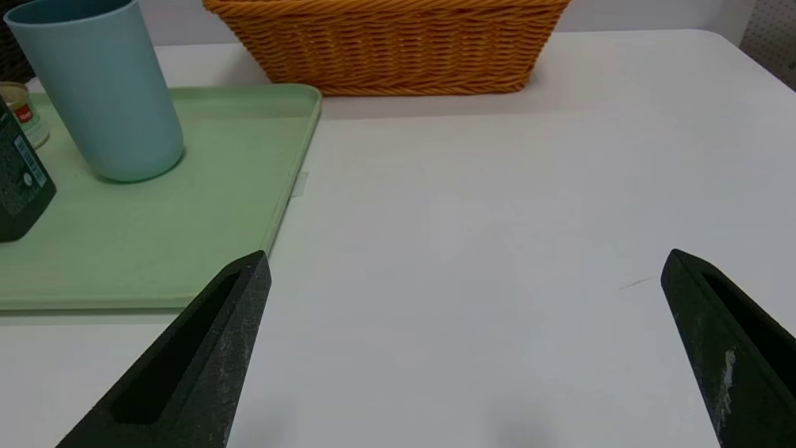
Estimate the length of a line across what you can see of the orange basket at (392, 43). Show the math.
Physical size ≈ 24.3 cm
Edge pixels: (245, 48), (543, 48)
Size in pixels = 543 - 245 = 298 px
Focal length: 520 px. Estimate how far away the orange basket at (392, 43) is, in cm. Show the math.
Depth = focal length × physical size / size in pixels = 520 × 24.3 / 298 = 42.4 cm
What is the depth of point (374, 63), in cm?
42.6
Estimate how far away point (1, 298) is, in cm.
27.7
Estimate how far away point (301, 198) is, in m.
0.34
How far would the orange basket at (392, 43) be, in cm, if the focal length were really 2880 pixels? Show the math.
Depth = focal length × physical size / size in pixels = 2880 × 24.3 / 298 = 234.8 cm
